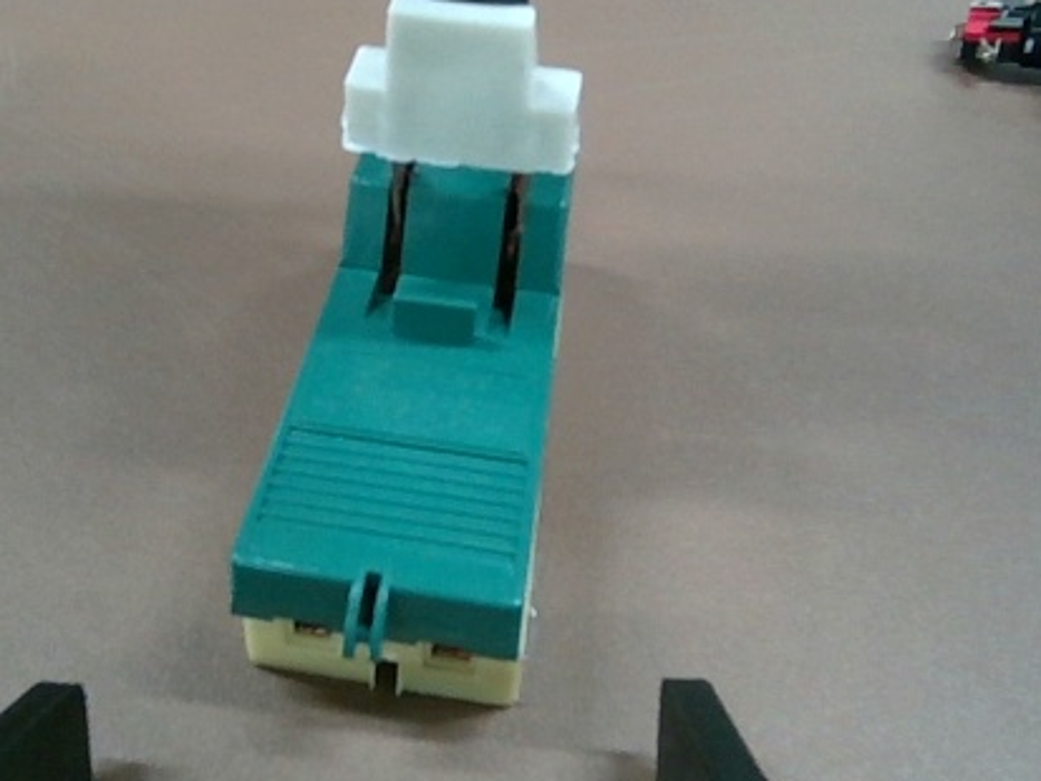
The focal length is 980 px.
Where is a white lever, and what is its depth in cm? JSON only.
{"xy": [462, 84], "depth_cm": 16.8}
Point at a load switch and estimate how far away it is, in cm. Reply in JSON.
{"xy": [419, 444], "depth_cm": 15.5}
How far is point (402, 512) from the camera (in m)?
0.147
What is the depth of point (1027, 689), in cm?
16.0
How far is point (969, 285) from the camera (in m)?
0.239
